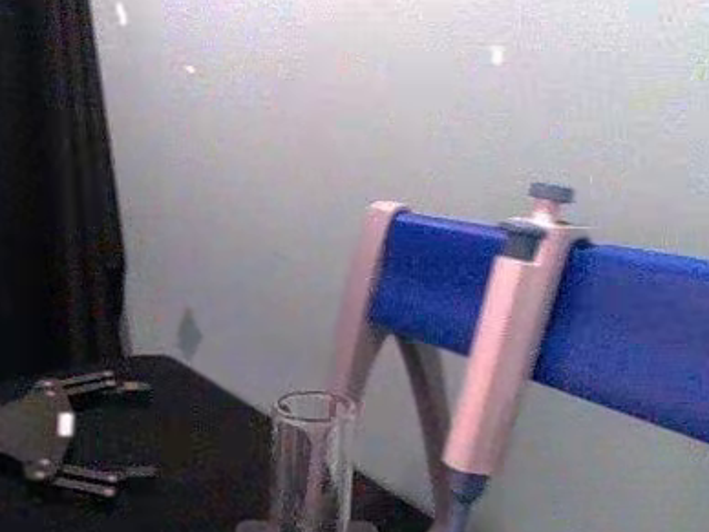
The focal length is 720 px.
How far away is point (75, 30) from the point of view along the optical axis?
1013 millimetres

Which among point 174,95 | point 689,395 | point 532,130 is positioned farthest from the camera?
point 174,95

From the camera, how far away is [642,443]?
45.4 cm

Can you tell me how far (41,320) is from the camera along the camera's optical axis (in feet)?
3.486

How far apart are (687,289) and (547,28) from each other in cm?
22.8

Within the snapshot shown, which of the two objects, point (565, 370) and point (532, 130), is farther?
point (532, 130)

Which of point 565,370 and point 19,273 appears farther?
point 19,273

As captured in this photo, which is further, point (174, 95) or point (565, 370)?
point (174, 95)

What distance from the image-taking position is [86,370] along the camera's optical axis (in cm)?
95.1

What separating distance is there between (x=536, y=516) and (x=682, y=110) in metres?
0.288

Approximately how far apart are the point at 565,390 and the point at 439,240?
0.113 meters

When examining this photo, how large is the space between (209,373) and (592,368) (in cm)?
65.8

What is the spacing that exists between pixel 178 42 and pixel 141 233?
0.944ft

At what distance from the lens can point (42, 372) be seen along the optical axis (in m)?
1.074

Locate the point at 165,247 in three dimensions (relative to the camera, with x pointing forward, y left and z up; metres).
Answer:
(0.956, 0.256, 0.025)

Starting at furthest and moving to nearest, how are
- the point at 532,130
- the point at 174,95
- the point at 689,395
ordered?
1. the point at 174,95
2. the point at 532,130
3. the point at 689,395

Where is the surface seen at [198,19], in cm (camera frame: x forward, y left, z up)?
(79.6, 17.3, 27.1)

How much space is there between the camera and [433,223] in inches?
16.39

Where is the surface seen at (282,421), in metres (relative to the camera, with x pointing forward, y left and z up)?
(0.139, 0.014, -0.031)

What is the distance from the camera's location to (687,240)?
0.420 metres

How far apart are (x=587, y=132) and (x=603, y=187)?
3.5 centimetres

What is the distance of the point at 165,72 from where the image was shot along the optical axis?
87.9 centimetres

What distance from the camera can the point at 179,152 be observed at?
0.880 meters
